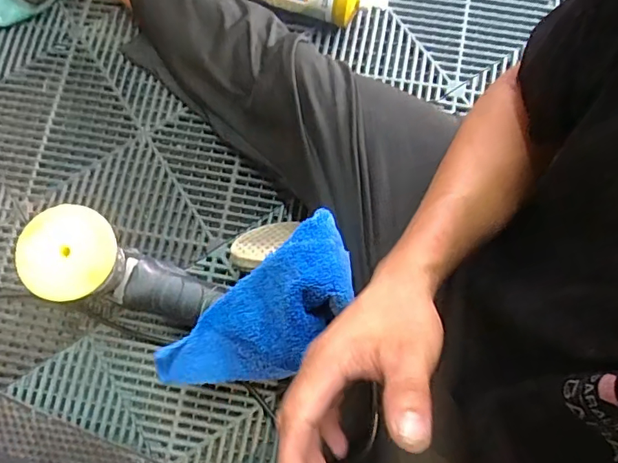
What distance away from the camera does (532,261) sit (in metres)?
0.364

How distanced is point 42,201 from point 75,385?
0.831 feet

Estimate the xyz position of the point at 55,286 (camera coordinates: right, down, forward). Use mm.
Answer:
(-261, 57, 510)

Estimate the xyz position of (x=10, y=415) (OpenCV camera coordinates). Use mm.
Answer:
(-370, 228, 615)

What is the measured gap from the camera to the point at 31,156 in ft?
2.290

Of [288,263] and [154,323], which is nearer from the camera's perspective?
[288,263]

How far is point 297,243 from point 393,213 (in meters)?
0.121

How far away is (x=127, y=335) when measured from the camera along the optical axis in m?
0.641

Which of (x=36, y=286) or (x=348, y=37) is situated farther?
(x=348, y=37)

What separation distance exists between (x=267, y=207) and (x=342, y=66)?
206 mm

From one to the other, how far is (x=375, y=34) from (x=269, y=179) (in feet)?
0.861

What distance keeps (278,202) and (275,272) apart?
0.208 m

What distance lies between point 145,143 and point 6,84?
0.759 feet

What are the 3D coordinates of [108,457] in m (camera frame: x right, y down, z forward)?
(-0.242, 0.273, 0.600)

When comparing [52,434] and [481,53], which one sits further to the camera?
[481,53]

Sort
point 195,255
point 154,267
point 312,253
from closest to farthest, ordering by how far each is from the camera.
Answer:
point 312,253
point 154,267
point 195,255

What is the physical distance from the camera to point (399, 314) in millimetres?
311

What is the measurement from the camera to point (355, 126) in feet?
1.766

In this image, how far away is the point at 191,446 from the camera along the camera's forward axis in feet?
1.981

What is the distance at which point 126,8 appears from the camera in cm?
72.5

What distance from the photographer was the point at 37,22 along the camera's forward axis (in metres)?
0.735

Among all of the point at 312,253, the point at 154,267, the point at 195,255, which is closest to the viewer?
the point at 312,253

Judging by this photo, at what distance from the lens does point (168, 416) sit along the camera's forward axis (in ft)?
2.011
